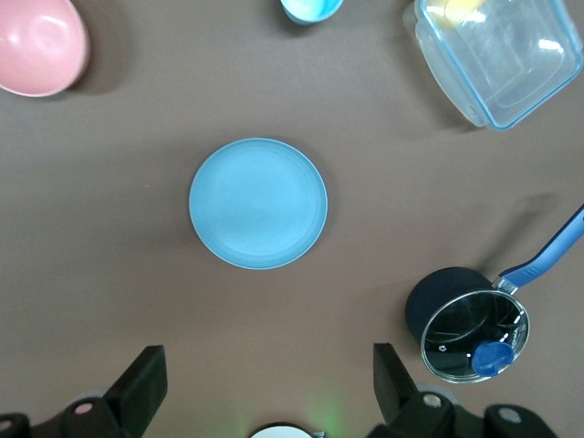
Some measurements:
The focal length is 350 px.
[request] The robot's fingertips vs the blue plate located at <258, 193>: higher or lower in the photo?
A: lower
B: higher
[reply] A
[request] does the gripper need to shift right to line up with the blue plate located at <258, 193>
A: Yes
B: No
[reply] B
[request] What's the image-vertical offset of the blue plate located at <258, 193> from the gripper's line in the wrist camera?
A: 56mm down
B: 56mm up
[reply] B
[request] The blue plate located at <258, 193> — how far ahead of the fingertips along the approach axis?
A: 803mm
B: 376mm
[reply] B
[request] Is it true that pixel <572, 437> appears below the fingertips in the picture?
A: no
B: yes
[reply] B
